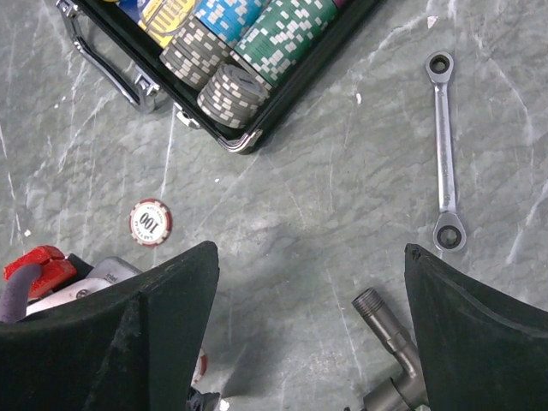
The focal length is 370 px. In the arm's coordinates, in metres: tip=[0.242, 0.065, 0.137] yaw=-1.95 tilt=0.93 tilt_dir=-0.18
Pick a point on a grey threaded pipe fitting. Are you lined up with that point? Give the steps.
Grey threaded pipe fitting: pixel (390, 338)
Where the gripper would land if lowered vertically: (362, 234)
Gap right in the image ≈ 0.022 m
Gap up in the image ≈ -0.070 m
Image right, in the arm's axes = (cos(yaw), sin(yaw)) = (cos(-1.95), sin(-1.95)) = (-0.370, -0.929)
Image up, in the arm's axes = (-sin(yaw), cos(yaw)) = (0.929, -0.370)
Move = gap right * image right + gap up * image up = 0.022 * (-0.370, -0.929) + (-0.070) * (0.929, -0.370) = (-0.073, 0.005) m
New position = tip + move = (0.242, 0.065) + (-0.073, 0.005) = (0.169, 0.070) m
Length of the move = sqrt((-0.073)^2 + 0.005^2) = 0.073 m
Lined up (within 0.02 m)? 0.073 >= 0.02, so no
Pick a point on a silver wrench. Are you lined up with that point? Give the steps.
Silver wrench: pixel (443, 154)
Where the gripper would land if lowered vertically: (362, 234)
Gap right in the image ≈ 0.058 m
Gap up in the image ≈ 0.057 m
Image right, in the arm's axes = (cos(yaw), sin(yaw)) = (cos(-1.95), sin(-1.95)) = (-0.370, -0.929)
Image up, in the arm's axes = (-sin(yaw), cos(yaw)) = (0.929, -0.370)
Move = gap right * image right + gap up * image up = 0.058 * (-0.370, -0.929) + 0.057 * (0.929, -0.370) = (0.031, -0.075) m
New position = tip + move = (0.242, 0.065) + (0.031, -0.075) = (0.273, -0.010) m
Length of the move = sqrt(0.031^2 + (-0.075)^2) = 0.081 m
Lined up (within 0.02 m)? 0.081 >= 0.02, so no
